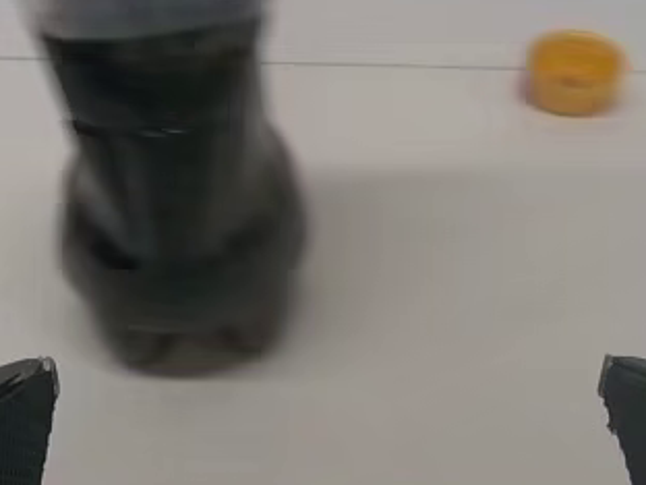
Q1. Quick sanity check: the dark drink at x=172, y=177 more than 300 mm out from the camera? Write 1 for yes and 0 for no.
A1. 0

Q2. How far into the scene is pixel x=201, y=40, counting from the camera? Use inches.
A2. 5.7

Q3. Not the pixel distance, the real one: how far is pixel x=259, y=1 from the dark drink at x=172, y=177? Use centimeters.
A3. 3.7

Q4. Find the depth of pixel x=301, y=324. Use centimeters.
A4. 20.3

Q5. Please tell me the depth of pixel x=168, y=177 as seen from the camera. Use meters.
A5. 0.159

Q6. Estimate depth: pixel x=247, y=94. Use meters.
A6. 0.162

